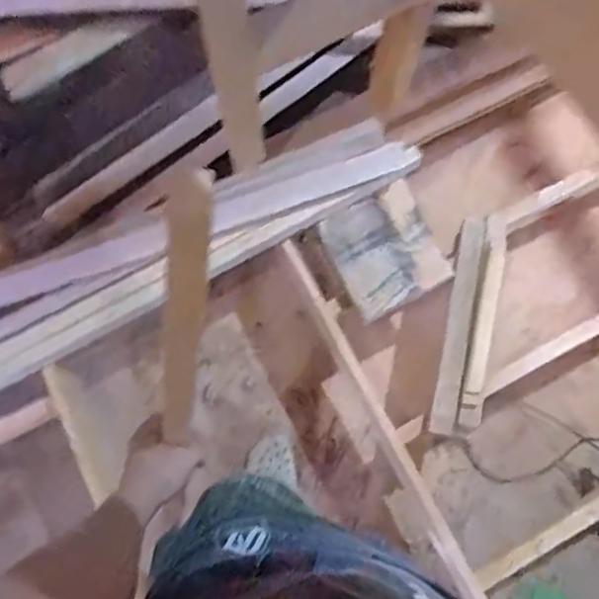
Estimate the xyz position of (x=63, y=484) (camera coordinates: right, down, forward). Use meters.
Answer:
(-0.542, 0.426, 1.313)

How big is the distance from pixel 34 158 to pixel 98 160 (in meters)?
0.397

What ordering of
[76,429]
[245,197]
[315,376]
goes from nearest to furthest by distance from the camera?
[245,197] → [76,429] → [315,376]

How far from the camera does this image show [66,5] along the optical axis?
1.287 m

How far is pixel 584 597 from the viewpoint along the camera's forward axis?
1296 mm

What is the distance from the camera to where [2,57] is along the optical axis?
1334mm

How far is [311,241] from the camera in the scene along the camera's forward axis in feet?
4.851

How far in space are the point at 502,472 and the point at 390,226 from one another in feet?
2.124

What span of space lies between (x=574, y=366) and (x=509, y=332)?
20.3 centimetres

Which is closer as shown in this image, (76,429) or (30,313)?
(30,313)

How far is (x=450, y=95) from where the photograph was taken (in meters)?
1.258

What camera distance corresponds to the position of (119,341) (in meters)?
1.250

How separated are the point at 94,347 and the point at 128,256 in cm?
21.0

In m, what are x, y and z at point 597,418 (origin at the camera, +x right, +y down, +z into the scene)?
(0.766, 0.306, 1.469)

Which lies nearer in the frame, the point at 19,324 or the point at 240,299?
the point at 19,324

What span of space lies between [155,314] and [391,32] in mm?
778

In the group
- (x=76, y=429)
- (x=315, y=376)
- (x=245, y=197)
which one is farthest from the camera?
(x=315, y=376)

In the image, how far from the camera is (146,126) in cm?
125.8

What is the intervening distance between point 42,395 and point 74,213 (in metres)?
0.390

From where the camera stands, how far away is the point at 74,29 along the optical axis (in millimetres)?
1352

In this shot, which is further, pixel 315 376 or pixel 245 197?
pixel 315 376

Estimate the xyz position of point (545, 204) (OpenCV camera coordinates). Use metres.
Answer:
(0.580, -0.225, 1.349)

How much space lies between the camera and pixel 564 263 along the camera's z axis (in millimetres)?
1483
